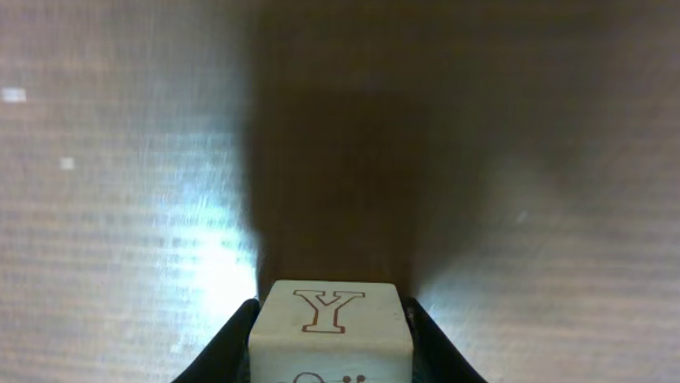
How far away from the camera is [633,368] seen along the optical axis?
0.336 ft

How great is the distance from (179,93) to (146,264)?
0.146ft

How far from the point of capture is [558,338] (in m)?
0.099

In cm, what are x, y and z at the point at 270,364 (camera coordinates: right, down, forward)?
(-1.3, 3.3, 7.3)

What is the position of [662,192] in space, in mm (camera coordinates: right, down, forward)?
(69, 0, 84)

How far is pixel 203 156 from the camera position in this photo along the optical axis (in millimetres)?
83

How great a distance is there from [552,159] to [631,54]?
0.076 ft

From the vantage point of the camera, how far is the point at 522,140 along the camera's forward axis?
0.264 ft

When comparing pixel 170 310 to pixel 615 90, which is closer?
pixel 615 90

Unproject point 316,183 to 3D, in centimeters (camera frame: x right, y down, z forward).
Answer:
(-0.5, -0.2, 8.5)

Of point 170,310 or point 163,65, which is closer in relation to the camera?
point 163,65

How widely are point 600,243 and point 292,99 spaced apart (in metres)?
0.076

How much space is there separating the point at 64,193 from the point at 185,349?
0.169 feet

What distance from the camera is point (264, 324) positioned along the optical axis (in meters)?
0.076

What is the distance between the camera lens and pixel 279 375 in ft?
0.239

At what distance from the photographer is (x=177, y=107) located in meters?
0.079

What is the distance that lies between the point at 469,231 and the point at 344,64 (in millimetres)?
46

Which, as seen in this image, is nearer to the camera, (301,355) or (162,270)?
(301,355)

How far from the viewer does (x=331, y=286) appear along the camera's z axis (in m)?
0.092

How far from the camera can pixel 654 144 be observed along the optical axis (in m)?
0.080

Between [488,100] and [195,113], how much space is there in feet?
0.198
